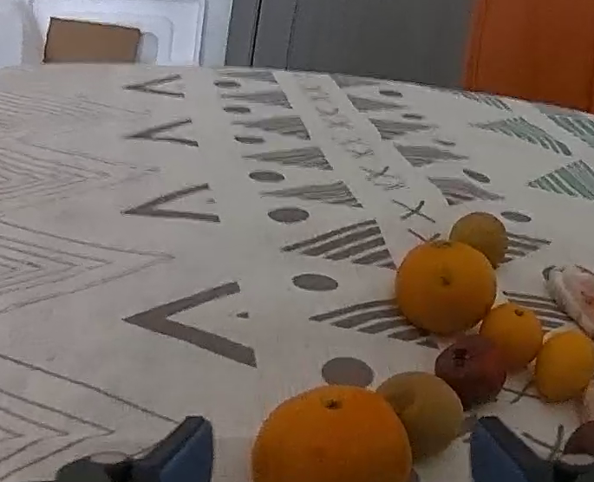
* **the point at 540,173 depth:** 40 centimetres
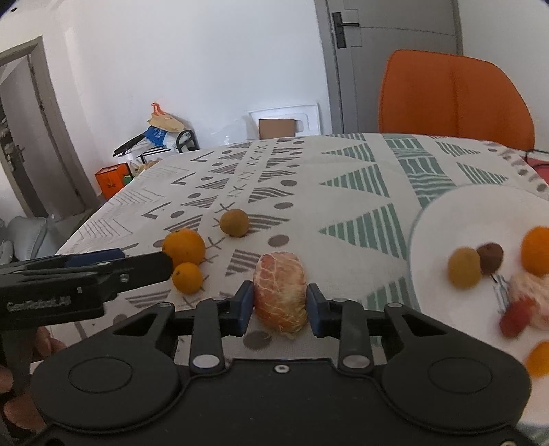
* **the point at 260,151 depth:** 40 centimetres
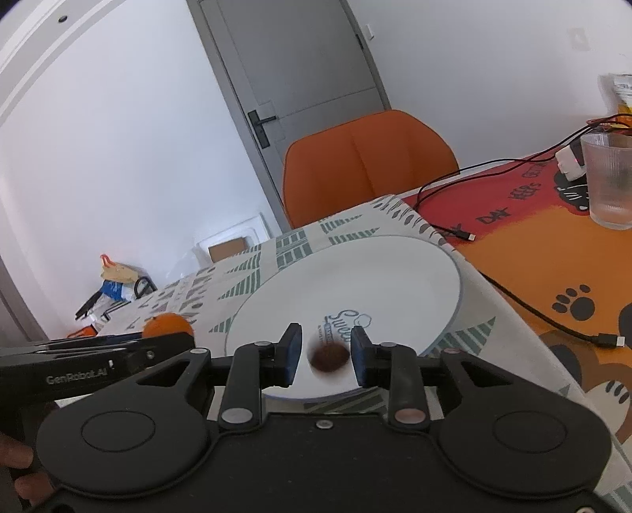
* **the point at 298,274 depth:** 33 centimetres
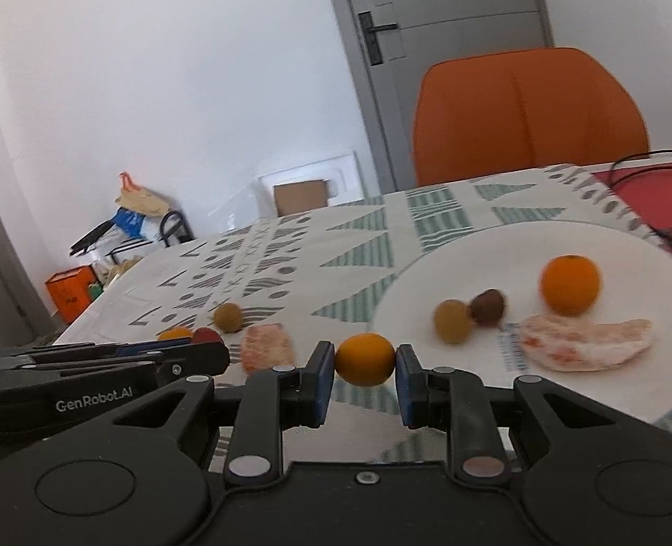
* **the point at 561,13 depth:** 112 centimetres
